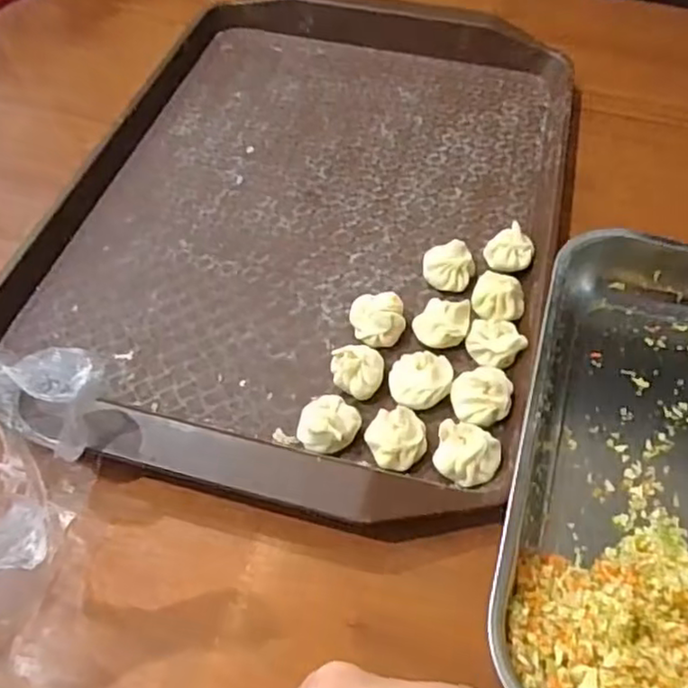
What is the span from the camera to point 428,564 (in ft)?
0.984

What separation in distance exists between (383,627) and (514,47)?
43.1 centimetres

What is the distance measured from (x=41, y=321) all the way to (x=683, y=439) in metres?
0.355

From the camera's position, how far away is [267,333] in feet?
1.201

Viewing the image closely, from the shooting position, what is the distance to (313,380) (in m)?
0.350

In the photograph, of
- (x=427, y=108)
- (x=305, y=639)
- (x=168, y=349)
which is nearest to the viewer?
(x=305, y=639)

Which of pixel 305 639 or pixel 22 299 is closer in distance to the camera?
pixel 305 639

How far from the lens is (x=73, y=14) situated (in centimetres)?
58.7

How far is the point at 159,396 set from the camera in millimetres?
345

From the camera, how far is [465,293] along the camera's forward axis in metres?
0.379

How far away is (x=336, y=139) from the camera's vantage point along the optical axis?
46.0 centimetres

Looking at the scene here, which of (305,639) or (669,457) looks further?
(669,457)

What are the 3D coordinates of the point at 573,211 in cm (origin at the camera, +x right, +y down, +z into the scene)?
(15.2, -8.8, 42.9)

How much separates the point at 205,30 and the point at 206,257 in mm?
243

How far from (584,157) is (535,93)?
0.075 m

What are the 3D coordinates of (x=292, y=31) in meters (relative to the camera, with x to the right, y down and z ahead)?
(-0.044, -0.265, 0.543)

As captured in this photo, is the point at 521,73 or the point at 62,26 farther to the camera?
the point at 62,26

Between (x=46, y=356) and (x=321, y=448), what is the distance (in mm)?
132

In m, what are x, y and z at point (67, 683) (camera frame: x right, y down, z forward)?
(-0.115, 0.141, 0.276)

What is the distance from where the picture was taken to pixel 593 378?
1.160 ft

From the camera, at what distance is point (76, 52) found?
0.561 metres

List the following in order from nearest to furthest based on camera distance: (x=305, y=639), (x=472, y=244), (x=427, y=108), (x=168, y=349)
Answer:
(x=305, y=639) → (x=168, y=349) → (x=472, y=244) → (x=427, y=108)

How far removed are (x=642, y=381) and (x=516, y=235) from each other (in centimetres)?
10.8
